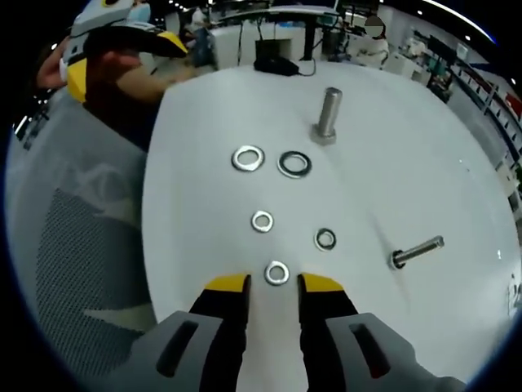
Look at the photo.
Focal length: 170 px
Question: Estimate depth: the thick large upright bolt.
Answer: 161mm

Question: Ignore everything else; how wide is the small silver washer?
Answer: 20mm

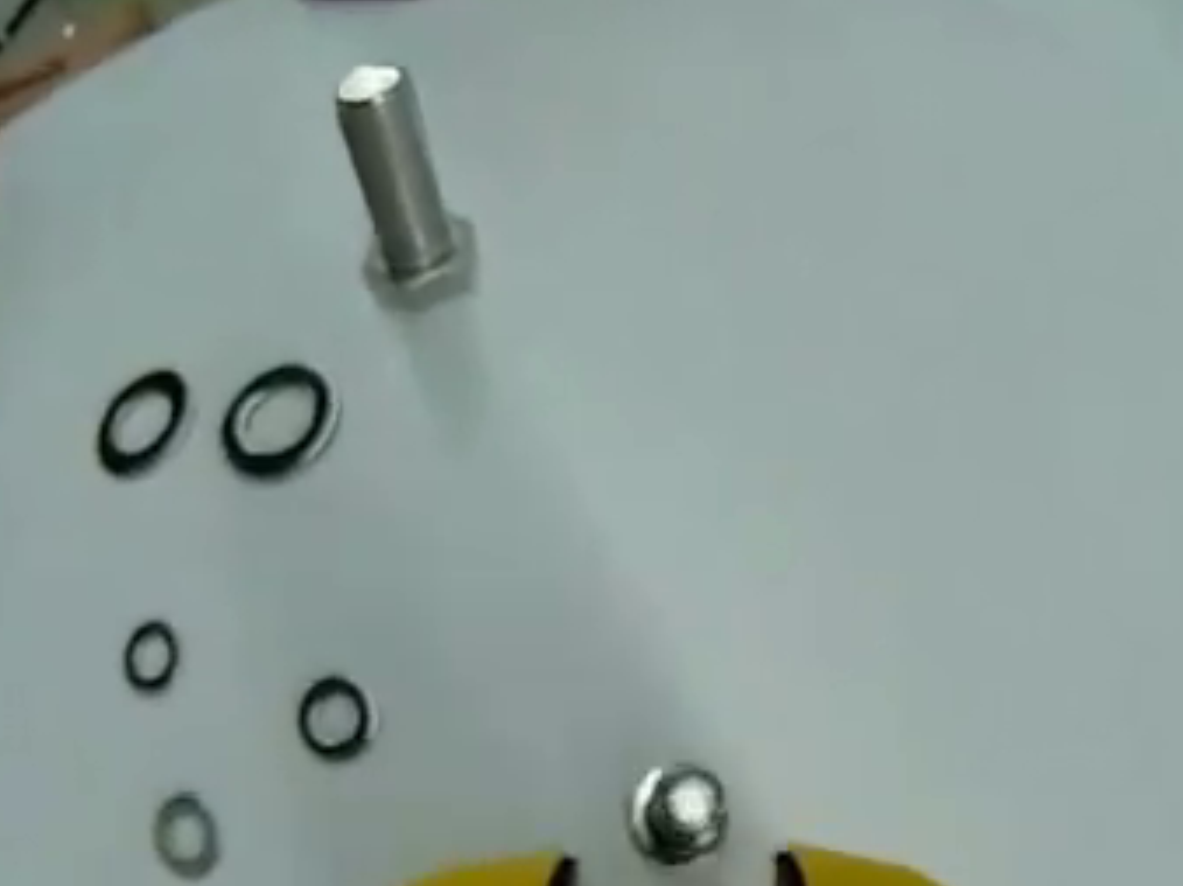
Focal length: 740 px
Question: Estimate depth: the small bolt.
Answer: 140mm

Question: Ignore everything else; how wide is the small bolt?
Answer: 19mm

